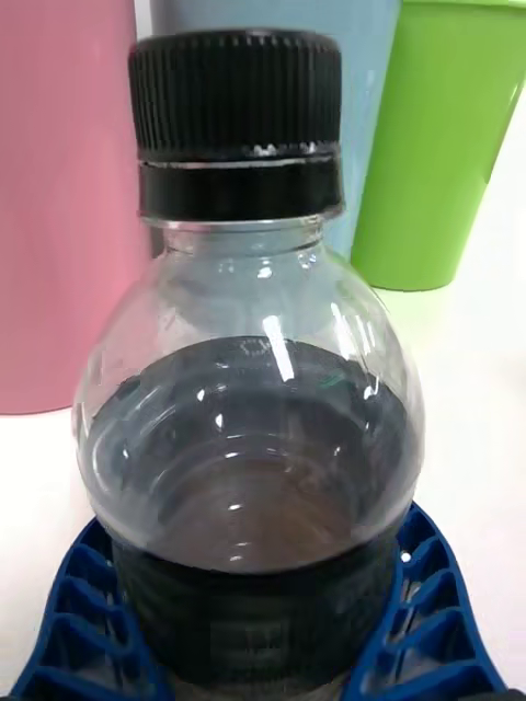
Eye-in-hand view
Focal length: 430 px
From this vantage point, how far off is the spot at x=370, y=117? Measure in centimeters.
27.5
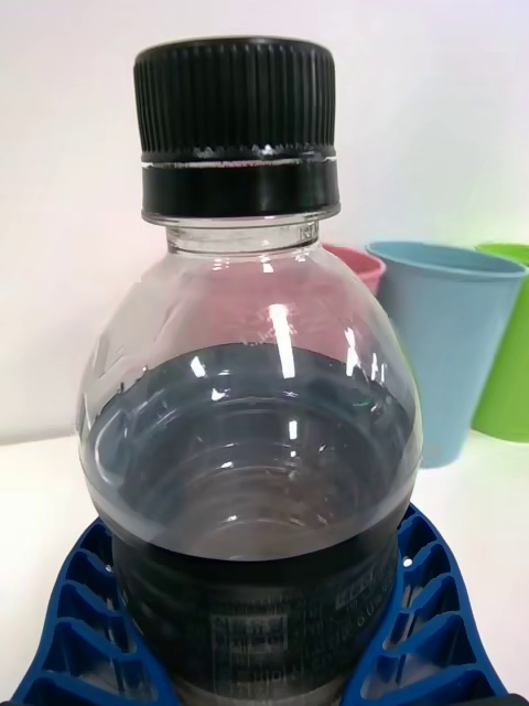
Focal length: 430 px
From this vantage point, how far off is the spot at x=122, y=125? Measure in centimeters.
38.7
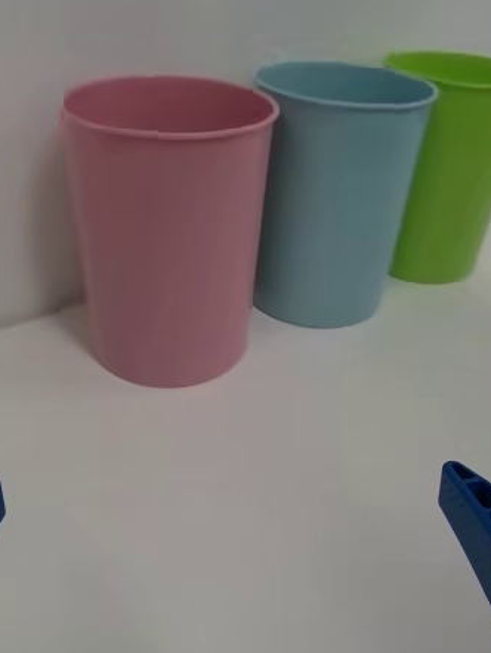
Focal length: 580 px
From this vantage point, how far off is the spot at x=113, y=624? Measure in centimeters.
32.9
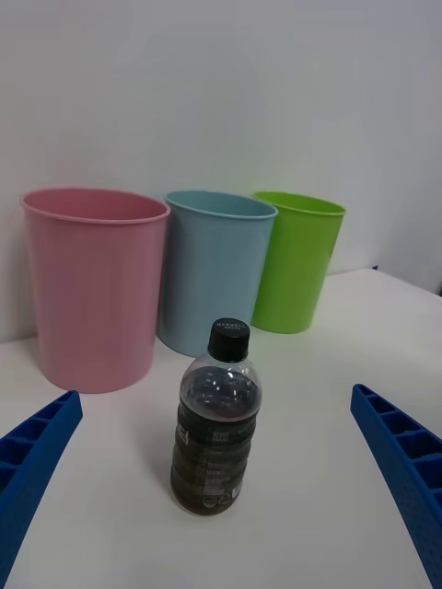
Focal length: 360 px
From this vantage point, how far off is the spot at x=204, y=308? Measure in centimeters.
51.5
